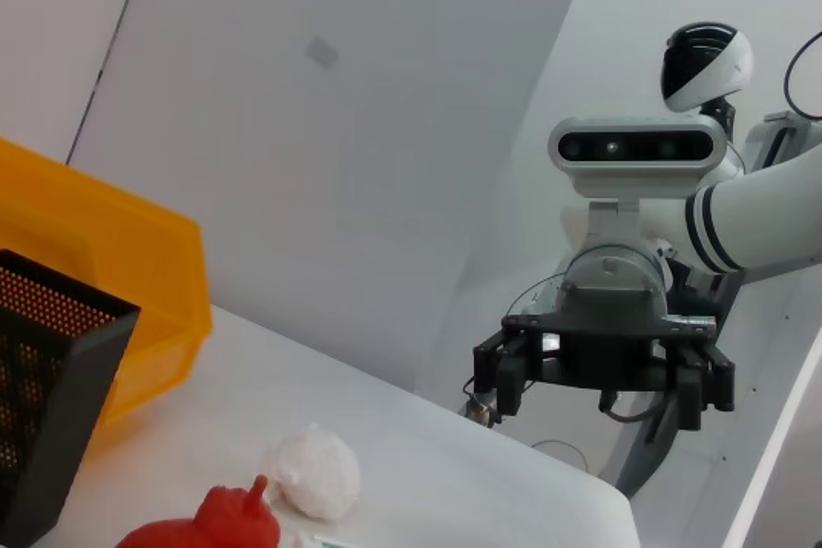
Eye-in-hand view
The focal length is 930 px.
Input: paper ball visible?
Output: Yes.
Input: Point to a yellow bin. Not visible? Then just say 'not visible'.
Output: (51, 227)
